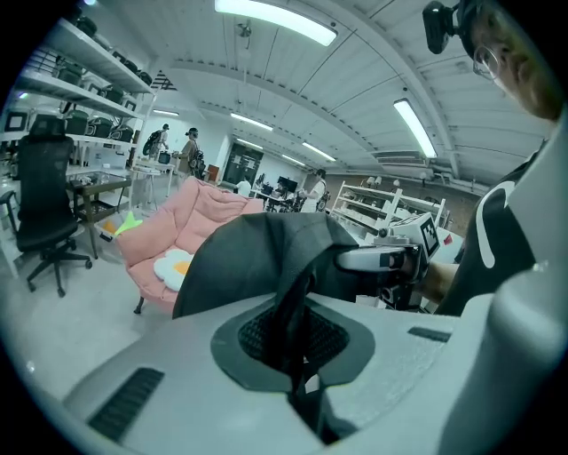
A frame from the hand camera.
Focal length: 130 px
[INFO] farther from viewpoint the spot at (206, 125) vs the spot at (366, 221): the spot at (206, 125)
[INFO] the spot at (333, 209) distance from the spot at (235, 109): 15ft
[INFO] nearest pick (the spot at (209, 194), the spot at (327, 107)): the spot at (209, 194)
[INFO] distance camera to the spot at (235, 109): 11ft
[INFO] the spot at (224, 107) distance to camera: 11ft
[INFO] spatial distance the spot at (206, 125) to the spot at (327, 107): 16ft
